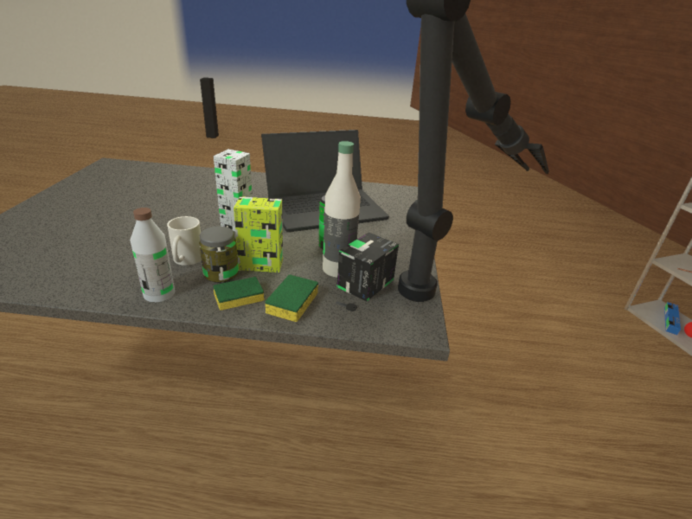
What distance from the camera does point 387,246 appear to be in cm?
92.9

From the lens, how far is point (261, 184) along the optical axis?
56.11 inches

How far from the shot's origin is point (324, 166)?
1354 millimetres

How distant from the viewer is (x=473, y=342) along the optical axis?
1817mm

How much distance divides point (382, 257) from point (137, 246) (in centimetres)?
47.8

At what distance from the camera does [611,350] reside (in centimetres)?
182.4

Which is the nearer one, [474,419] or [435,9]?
[435,9]

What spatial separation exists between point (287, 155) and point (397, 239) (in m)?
0.439

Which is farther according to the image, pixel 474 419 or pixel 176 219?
pixel 474 419

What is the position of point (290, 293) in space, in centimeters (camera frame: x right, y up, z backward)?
(-11.4, -7.0, -87.1)

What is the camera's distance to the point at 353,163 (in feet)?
4.551

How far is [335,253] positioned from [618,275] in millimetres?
2073

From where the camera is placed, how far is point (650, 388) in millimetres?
1651

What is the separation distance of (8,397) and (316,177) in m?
1.276

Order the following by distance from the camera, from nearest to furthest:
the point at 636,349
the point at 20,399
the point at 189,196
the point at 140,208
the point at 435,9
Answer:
the point at 435,9 → the point at 140,208 → the point at 189,196 → the point at 20,399 → the point at 636,349

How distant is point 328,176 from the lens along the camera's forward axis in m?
1.363

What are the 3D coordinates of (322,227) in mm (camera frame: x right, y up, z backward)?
(-59, 80, -1052)
